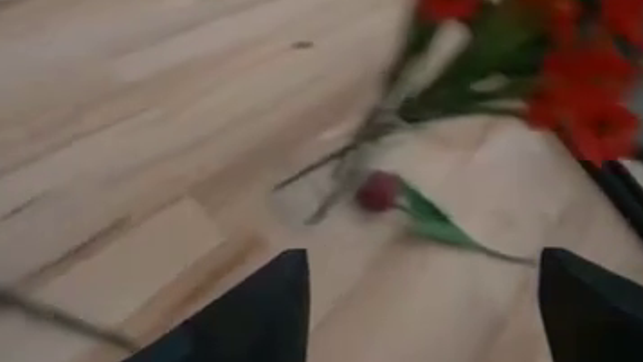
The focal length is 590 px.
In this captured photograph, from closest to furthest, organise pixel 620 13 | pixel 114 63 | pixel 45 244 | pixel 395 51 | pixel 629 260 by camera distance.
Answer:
pixel 620 13
pixel 45 244
pixel 114 63
pixel 395 51
pixel 629 260

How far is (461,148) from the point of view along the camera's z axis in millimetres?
661

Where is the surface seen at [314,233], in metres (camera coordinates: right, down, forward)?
(-0.005, 0.043, 0.485)

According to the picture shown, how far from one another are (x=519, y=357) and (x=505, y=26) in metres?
0.373

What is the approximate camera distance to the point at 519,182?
0.699 meters

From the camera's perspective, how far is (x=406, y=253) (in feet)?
1.744

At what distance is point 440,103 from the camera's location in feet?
1.183

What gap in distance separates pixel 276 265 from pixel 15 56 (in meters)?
0.384

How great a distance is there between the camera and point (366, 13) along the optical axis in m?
0.677

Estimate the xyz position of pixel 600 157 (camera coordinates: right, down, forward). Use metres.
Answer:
(0.138, -0.012, 0.276)

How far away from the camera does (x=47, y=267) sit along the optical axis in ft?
1.184

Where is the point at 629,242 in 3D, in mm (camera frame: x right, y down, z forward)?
(439, 87, 792)

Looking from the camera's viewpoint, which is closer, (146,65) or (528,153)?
(146,65)

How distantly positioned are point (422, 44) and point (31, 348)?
0.915ft

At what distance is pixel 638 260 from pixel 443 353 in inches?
17.43

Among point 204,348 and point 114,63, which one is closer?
point 204,348

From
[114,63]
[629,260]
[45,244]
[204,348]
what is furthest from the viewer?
[629,260]

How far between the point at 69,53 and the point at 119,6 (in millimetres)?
69

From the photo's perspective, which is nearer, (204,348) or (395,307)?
(204,348)

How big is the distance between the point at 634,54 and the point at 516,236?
1.299 ft

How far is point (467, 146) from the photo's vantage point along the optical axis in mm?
670

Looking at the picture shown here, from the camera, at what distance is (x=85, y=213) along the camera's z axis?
388mm

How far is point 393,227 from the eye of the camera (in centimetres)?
53.7
